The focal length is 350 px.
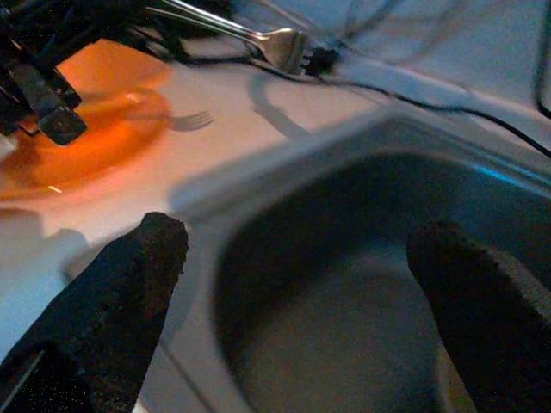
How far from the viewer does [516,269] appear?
70mm

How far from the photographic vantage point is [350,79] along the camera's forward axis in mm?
521

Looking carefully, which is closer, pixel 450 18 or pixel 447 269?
pixel 447 269

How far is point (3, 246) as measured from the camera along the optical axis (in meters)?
0.23

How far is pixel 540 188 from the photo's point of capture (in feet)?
1.13

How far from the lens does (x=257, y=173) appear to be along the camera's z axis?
1.048 feet

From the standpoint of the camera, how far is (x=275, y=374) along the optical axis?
345 mm

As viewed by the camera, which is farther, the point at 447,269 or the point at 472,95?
the point at 472,95

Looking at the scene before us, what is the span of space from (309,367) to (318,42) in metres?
0.47

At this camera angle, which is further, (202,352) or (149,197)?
(149,197)

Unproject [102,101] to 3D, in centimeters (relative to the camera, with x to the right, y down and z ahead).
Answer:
(-12.8, -7.4, 25.5)

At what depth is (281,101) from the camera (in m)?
0.45

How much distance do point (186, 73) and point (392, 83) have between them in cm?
29.4

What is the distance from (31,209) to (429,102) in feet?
1.51

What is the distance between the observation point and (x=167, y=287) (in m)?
0.09

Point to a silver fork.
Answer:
(263, 35)

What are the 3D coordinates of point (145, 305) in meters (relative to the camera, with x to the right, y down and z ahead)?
(-0.028, 0.022, 0.073)

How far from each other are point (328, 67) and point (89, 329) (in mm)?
532
